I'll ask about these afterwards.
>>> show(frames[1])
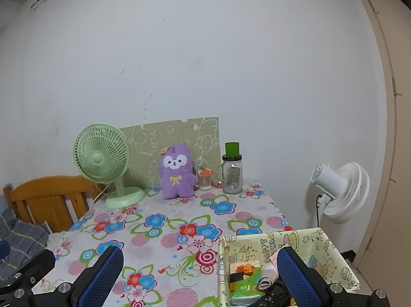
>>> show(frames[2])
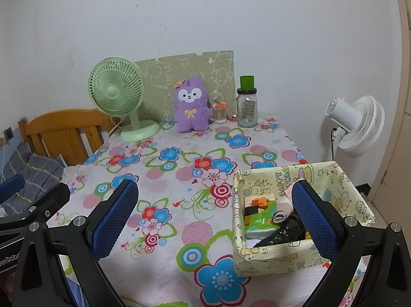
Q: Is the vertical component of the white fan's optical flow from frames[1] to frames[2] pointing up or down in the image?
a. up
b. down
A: a. up
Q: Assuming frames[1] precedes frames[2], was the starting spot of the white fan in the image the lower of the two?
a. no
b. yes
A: b. yes
